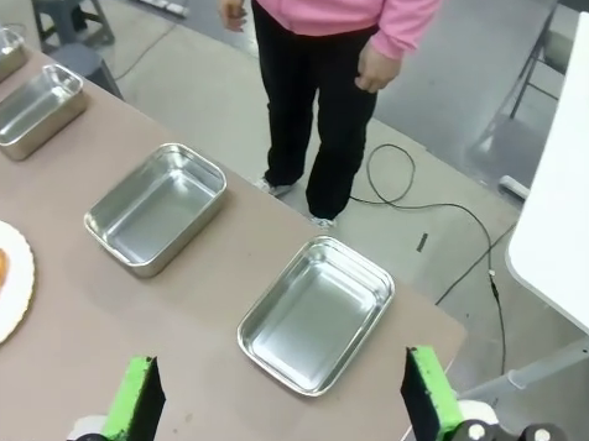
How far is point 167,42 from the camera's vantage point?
2.092m

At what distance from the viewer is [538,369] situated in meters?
0.860

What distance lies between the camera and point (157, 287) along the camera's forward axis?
0.580 metres

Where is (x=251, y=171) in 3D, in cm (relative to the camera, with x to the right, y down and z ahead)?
(-15.6, -18.4, 166.0)

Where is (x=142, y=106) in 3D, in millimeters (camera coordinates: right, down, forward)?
(-646, -500, 1838)

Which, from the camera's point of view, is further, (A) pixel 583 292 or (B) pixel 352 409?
(A) pixel 583 292

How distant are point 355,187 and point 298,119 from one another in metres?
0.518

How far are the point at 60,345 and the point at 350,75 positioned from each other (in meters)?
0.810

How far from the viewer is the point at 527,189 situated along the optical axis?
1.683 meters

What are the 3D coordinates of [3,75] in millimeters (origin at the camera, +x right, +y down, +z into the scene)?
(-593, -312, 766)

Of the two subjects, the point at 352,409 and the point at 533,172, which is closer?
the point at 352,409

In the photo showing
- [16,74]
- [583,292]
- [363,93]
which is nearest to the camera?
[583,292]

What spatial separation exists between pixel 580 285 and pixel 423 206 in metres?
1.052

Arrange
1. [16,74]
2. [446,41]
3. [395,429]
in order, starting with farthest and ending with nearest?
[446,41]
[16,74]
[395,429]

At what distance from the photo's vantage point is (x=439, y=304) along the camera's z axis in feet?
4.769

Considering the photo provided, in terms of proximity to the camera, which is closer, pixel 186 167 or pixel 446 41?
pixel 186 167

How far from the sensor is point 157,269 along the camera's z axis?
579 mm

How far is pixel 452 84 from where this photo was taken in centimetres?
205.2

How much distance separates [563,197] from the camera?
71.4 centimetres

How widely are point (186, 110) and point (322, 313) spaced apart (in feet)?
4.822

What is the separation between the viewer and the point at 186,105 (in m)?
1.843

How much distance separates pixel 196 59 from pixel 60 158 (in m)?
1.482

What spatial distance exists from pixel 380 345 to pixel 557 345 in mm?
1173
